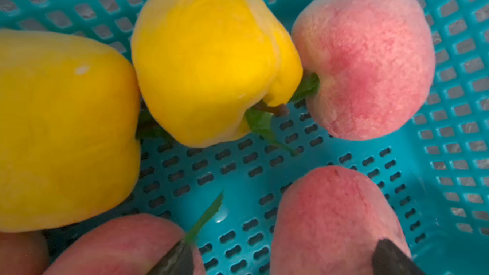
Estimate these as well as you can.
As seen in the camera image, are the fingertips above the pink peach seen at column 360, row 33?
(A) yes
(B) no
(B)
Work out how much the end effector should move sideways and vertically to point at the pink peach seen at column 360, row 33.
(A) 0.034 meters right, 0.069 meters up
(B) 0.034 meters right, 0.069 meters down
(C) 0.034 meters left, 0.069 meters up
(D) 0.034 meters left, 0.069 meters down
(A)
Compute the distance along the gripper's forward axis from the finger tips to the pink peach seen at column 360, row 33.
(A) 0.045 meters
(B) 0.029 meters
(A)
